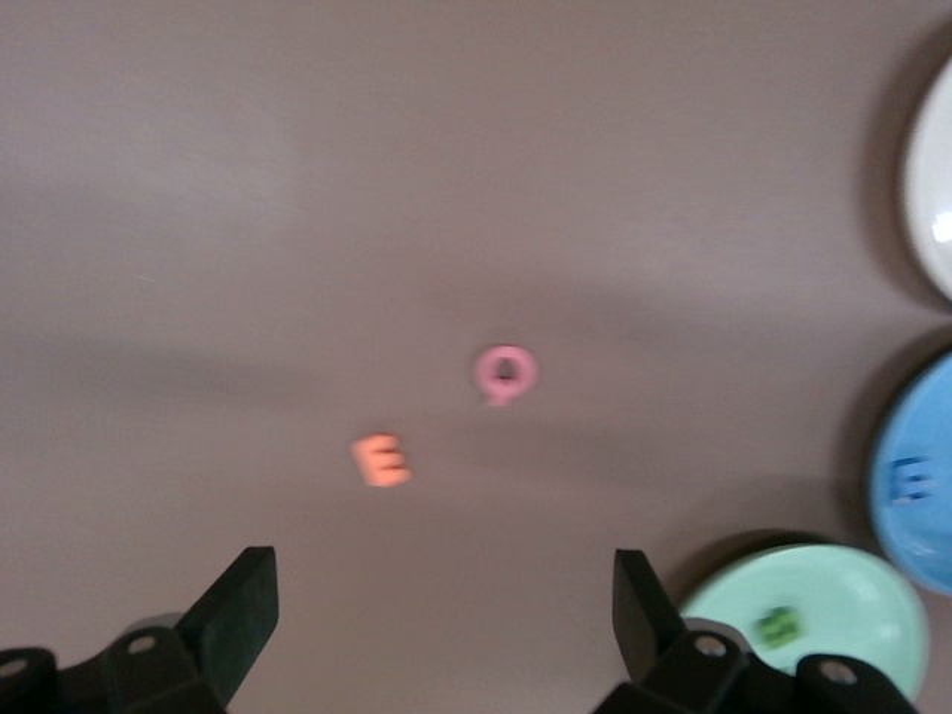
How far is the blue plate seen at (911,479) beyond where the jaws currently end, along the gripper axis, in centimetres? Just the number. 24.1
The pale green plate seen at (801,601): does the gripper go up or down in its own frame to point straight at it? down
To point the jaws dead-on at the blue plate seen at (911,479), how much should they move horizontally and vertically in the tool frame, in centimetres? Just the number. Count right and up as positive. (31.7, -4.2)
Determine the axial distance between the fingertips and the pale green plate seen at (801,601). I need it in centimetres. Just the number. 24.8
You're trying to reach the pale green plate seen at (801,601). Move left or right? right
